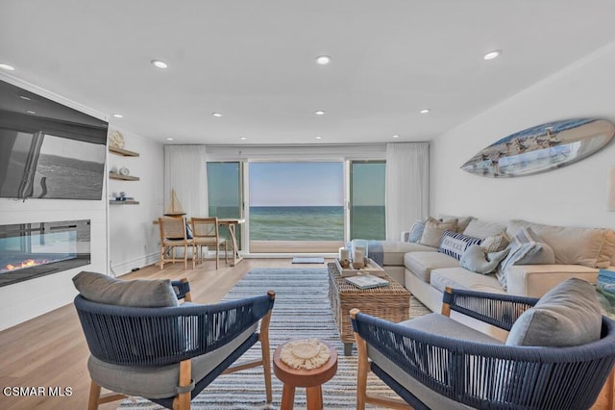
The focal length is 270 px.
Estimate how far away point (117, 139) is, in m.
4.086
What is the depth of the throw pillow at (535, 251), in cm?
196.9
